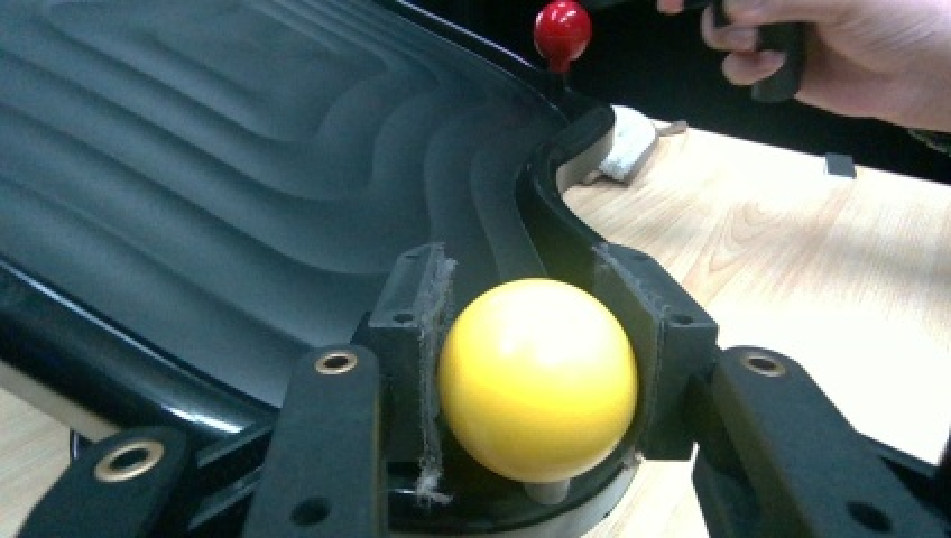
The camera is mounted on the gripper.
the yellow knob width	33 millimeters.
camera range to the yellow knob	74 millimeters.
